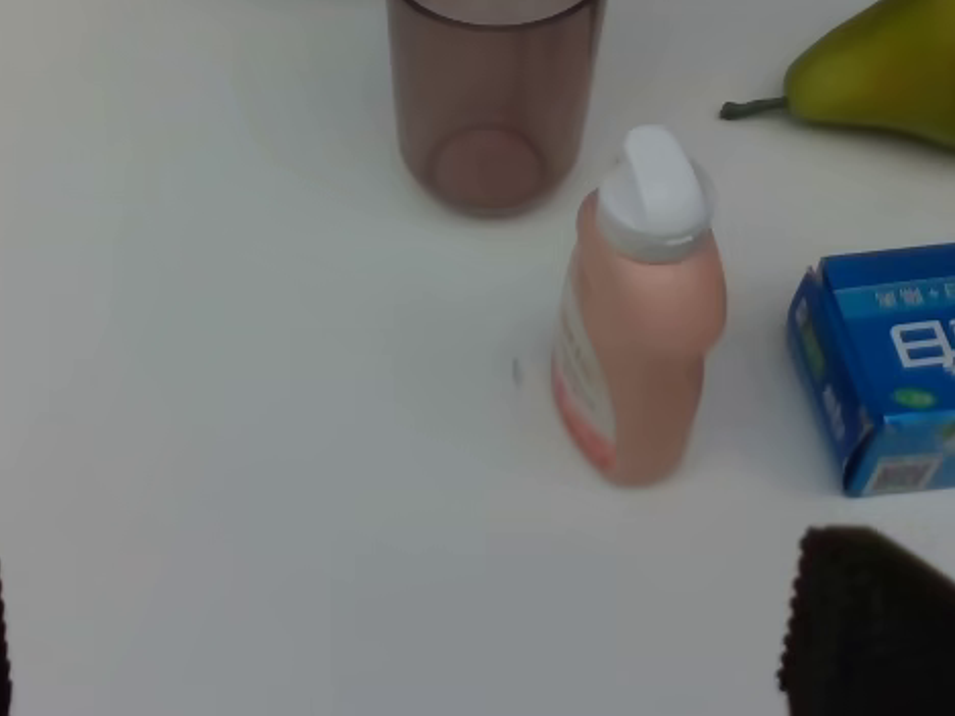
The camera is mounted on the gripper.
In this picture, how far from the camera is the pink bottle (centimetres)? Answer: 25.5
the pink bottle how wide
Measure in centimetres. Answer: 3.7
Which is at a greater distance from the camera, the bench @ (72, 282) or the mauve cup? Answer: bench
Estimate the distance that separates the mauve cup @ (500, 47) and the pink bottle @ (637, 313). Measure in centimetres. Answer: 7.7
